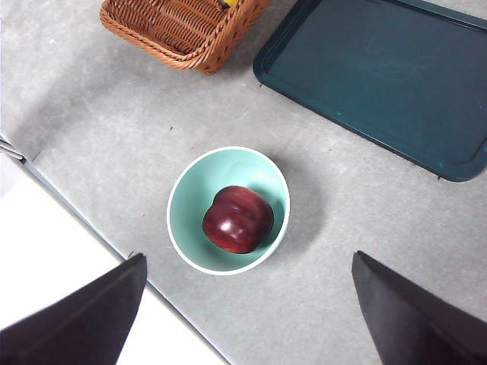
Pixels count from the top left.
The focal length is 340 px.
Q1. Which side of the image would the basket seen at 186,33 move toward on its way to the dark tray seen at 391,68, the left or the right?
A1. Right.

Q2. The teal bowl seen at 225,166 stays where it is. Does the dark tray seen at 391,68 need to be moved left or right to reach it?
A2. Left.

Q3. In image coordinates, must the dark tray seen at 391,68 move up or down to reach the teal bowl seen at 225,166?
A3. Down.

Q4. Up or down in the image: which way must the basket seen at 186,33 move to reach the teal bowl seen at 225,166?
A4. Down.

